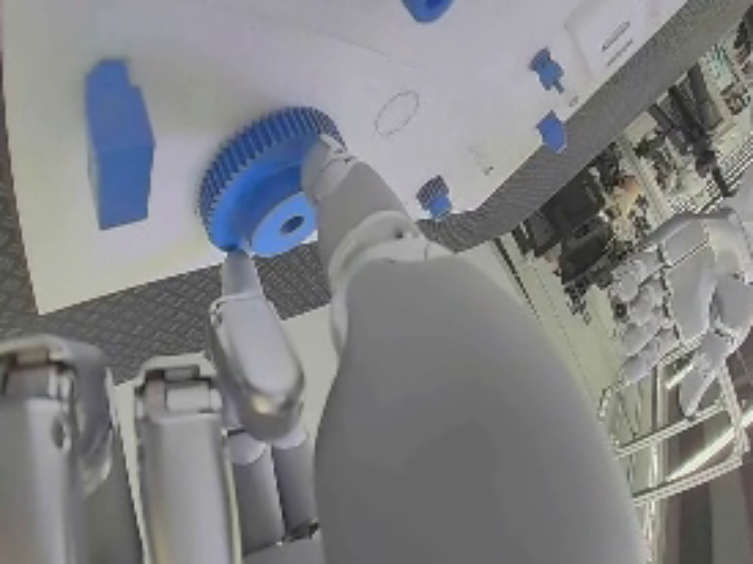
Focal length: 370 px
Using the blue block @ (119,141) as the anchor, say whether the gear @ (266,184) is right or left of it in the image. right
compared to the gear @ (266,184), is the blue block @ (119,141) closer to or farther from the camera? closer
